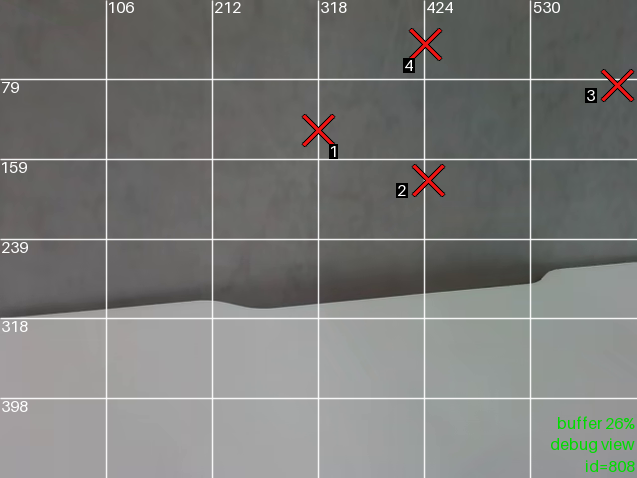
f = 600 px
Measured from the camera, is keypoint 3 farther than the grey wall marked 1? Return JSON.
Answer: {"estimate": true}
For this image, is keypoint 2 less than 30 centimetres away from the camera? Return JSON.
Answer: {"estimate": false}
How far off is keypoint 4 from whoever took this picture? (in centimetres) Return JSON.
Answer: {"estimate_cm": 44.6}
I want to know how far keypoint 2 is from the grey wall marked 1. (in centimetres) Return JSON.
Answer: {"estimate_cm": 11.3}
